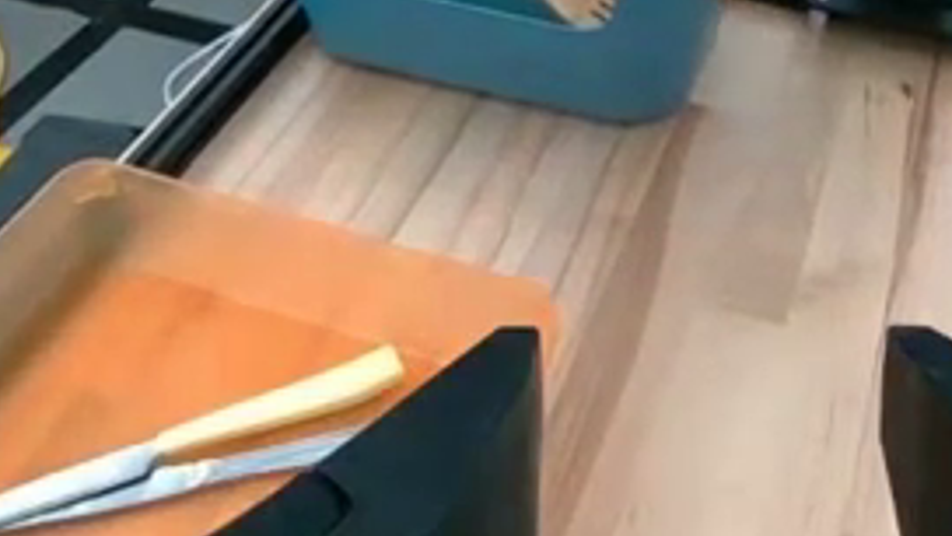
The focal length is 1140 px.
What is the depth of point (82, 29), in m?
2.107
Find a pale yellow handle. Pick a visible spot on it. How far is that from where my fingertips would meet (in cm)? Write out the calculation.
Where the fingertips would meet: at (719, 387), depth ≈ 11.0 cm
Pale yellow handle: at (351, 383), depth ≈ 51.1 cm
Ahead = object depth − fingertip depth = 51.1 − 11.0 = 40.1 cm
Right of the fingertips ≈ -12.9 cm
Down from the fingertips ≈ 6.9 cm
Distance = √(ahead² + right² + down²) = √(40.1² + (-12.9)² + 6.9²) = 42.7 cm
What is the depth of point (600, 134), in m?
0.666
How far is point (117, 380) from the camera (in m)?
0.527
